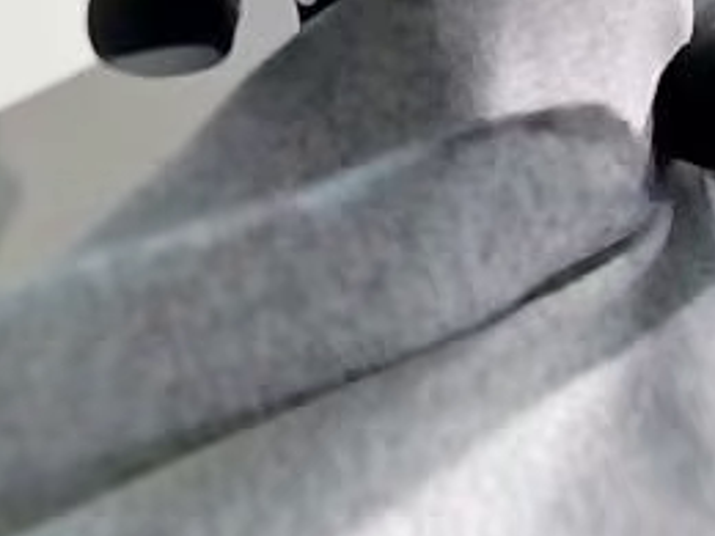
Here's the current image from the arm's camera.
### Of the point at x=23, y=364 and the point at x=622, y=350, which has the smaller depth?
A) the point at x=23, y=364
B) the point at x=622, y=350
A

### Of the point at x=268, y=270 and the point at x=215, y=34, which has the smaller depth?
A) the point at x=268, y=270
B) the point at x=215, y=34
A

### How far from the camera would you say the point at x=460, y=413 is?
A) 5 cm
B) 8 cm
B

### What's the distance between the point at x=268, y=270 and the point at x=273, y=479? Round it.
2 cm

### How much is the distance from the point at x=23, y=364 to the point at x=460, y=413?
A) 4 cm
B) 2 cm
A

